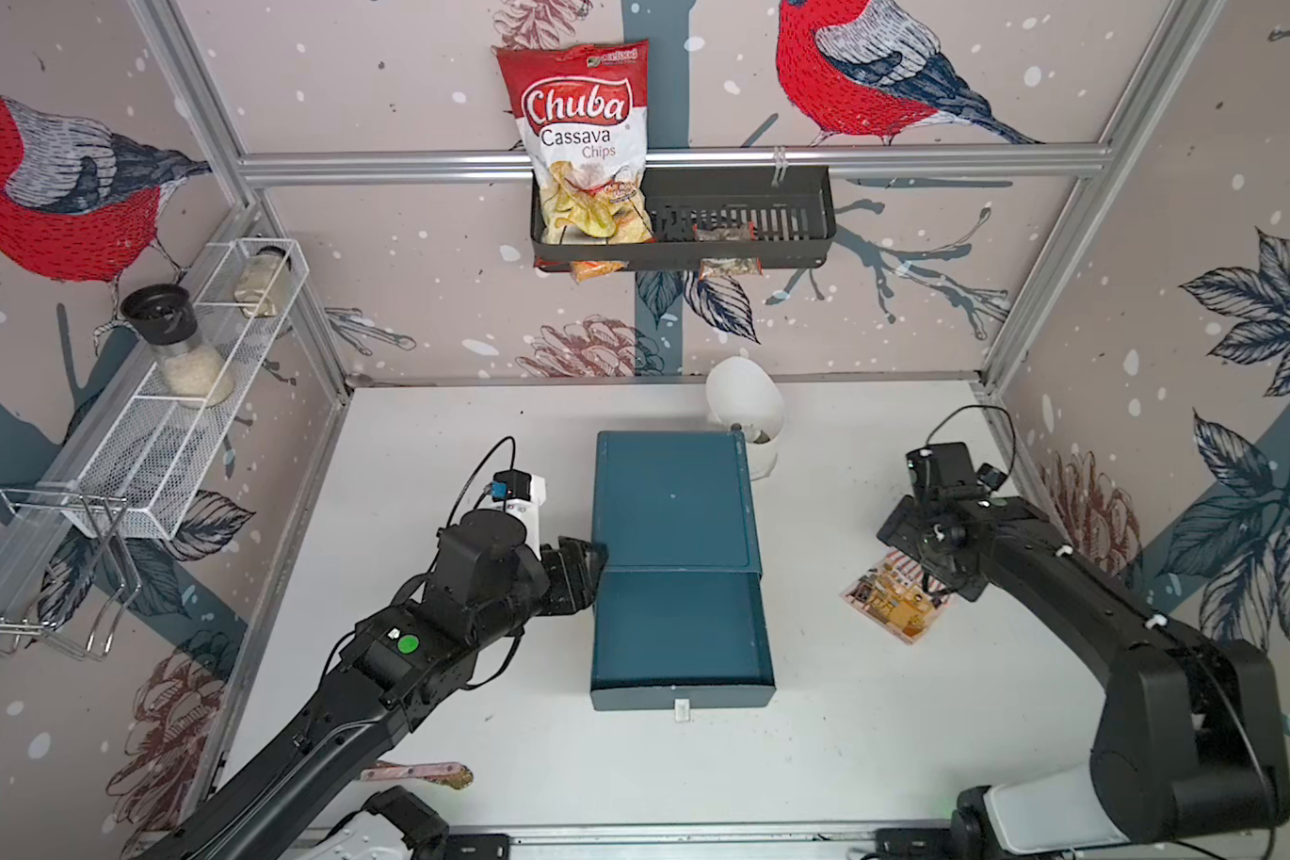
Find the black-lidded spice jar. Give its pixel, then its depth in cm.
(189, 372), 74.1 cm
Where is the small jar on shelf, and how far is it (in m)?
(259, 292), 0.843 m
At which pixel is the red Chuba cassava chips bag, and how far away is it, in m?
(582, 111), 0.824 m
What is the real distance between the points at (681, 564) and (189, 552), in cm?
63.4
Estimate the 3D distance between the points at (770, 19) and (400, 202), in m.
0.57
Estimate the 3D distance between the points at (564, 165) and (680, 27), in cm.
22.5
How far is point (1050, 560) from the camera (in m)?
0.57
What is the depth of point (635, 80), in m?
0.82
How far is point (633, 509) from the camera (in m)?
0.79
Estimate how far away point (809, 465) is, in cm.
109.1
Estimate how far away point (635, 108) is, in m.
0.84
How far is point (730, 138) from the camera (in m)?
0.96
